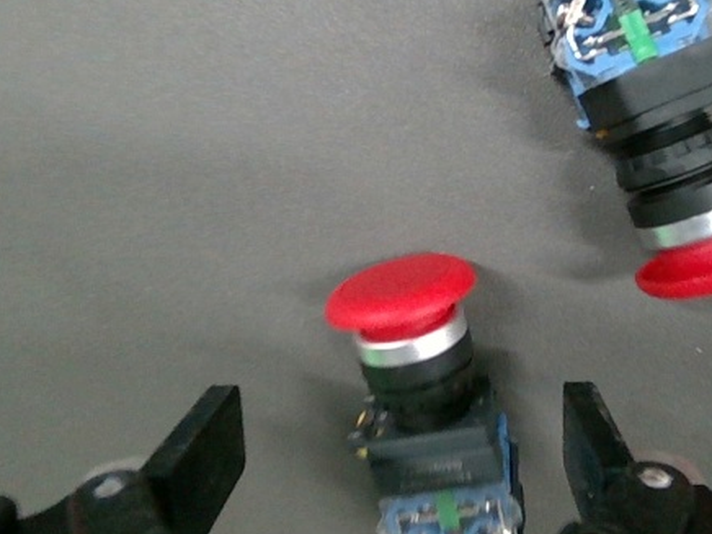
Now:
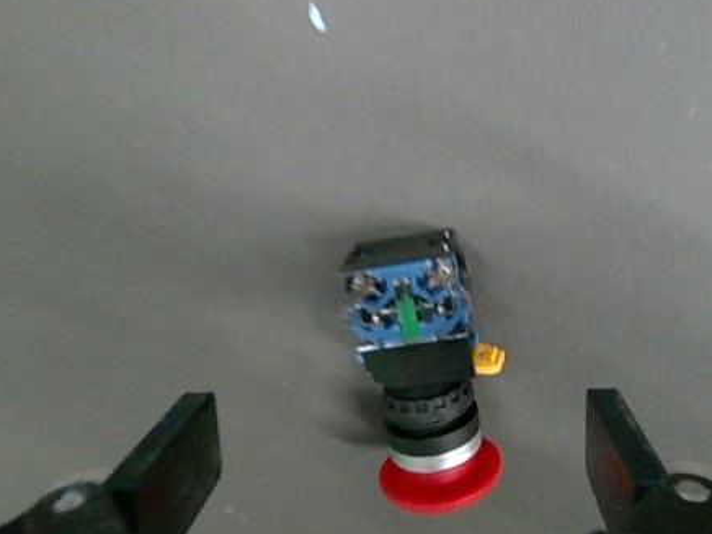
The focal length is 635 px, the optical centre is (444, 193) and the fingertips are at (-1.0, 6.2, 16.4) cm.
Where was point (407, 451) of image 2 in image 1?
[665, 219]
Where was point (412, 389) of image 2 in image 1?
[659, 134]
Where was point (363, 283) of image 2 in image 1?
[570, 10]
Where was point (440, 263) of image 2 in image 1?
out of view
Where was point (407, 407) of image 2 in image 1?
[658, 157]
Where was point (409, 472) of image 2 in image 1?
[675, 252]
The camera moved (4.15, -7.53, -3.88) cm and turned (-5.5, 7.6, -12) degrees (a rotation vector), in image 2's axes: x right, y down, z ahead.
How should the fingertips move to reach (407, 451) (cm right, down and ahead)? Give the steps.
Same point in image 1: (665, 219)
Lens distortion: small
Corrected for the turn = (665, 219) rotated by (5.5, -7.6, 12) degrees = (571, 194)
Shift in y = 194 − 451 = -257 px
Pixels from centre = 194 − 193 = 1 px
Depth = (focal length × move down − pixels from centre × move ahead) ÷ shift = (635 × (-7.53) − 1 × (-3.88)) ÷ (-257) = (-4781.55 − (-3.88)) ÷ (-257) = -4777.67 ÷ (-257) = 18.6 cm
Right of the camera = (x − centre x) × depth ÷ focal length = (407 − 444) × 18.6 ÷ 635 = -1.1 cm
Down from the camera = (y − centre y) × depth ÷ focal length = (451 − 193) × 18.6 ÷ 635 = 7.6 cm
From the fingertips = (right, down, depth) − fingertips = (-1.1, 7.6, 18.6) − (-1.0, 6.2, 16.4) = (-0.1, 1.4, 2.2) cm
Between the fingers? no
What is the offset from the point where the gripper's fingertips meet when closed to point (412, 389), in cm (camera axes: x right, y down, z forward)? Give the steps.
Same point in image 1: (659, 134)
Lens distortion: small
Corrected for the turn = (659, 134) rotated by (5.5, -7.6, 12) degrees = (584, 112)
Shift in y = 112 − 389 = -277 px
Pixels from centre = 112 − 193 = -81 px
Depth = (focal length × move down − pixels from centre × move ahead) ÷ shift = (635 × (-7.53) − (-81) × (-3.88)) ÷ (-277) = (-4781.55 − 314.28) ÷ (-277) = -5095.83 ÷ (-277) = 18.4 cm
Right of the camera = (x − centre x) × depth ÷ focal length = (412 − 444) × 18.4 ÷ 635 = -0.9 cm
Down from the camera = (y − centre y) × depth ÷ focal length = (389 − 193) × 18.4 ÷ 635 = 5.7 cm
From the fingertips = (right, down, depth) − fingertips = (-0.9, 5.7, 18.4) − (-1.0, 6.2, 16.4) = (0.1, -0.5, 2.0) cm
Between the fingers? no
